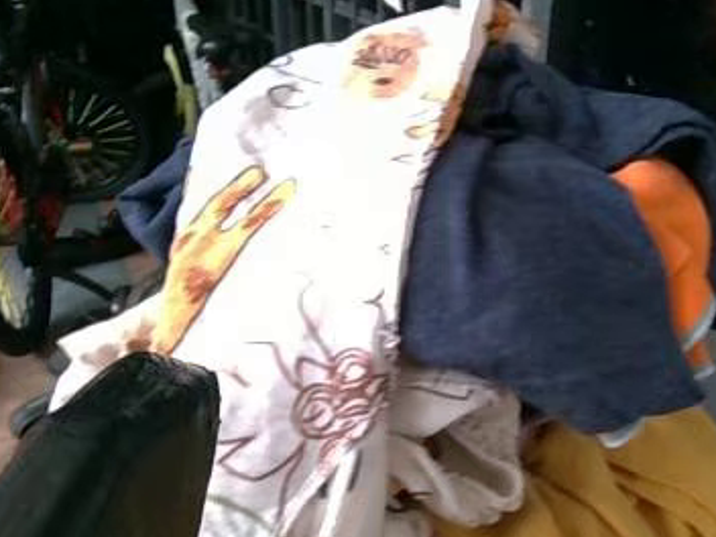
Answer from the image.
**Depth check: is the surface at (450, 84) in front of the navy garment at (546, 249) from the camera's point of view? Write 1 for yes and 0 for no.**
0

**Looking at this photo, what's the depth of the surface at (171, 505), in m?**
Depth: 0.086 m.

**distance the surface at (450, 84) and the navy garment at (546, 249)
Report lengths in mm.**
Looks like 87 mm.

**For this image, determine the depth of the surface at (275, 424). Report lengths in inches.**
The surface at (275, 424) sits about 9.9 in away.

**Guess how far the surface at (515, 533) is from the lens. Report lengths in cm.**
About 29.9 cm from the camera.

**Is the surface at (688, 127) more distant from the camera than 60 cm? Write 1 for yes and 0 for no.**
0

